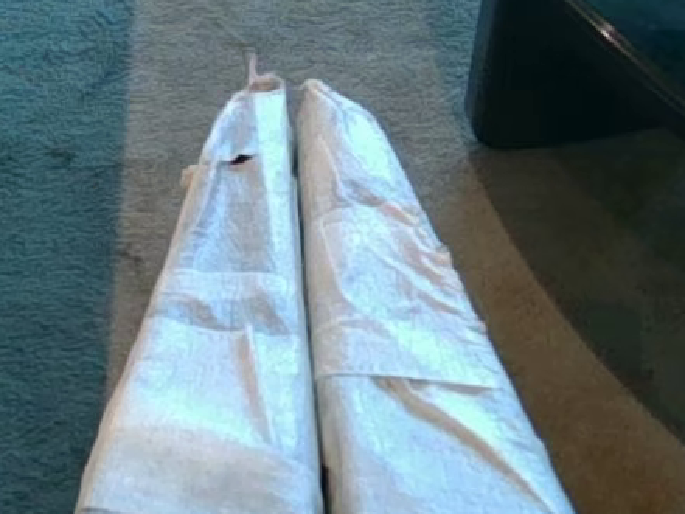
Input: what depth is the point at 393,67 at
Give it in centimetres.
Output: approximately 91.2 centimetres
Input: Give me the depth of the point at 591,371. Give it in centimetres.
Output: approximately 81.8 centimetres
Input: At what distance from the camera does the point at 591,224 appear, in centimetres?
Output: approximately 87.0 centimetres
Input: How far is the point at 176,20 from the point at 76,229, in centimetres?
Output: approximately 22.9 centimetres
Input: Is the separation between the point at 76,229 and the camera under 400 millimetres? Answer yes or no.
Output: no
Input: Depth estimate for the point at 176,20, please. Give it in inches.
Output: approximately 35.9 inches
